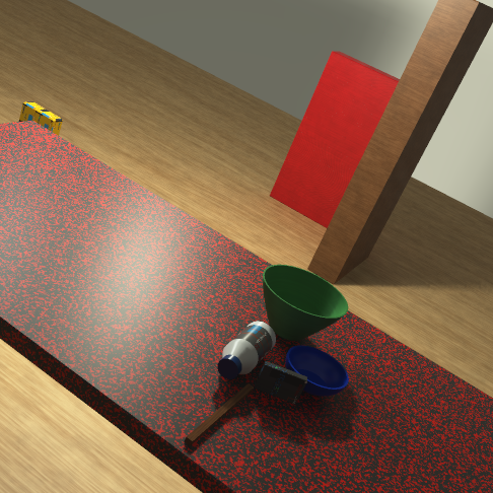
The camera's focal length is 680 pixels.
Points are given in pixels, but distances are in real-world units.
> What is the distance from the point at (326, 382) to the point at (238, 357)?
160 mm
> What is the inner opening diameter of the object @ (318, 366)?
88 mm
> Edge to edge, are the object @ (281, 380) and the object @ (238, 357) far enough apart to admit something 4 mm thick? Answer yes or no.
yes
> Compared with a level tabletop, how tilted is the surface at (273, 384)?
90 deg
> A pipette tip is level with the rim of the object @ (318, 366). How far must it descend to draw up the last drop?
28 mm
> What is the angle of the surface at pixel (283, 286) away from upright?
29 deg
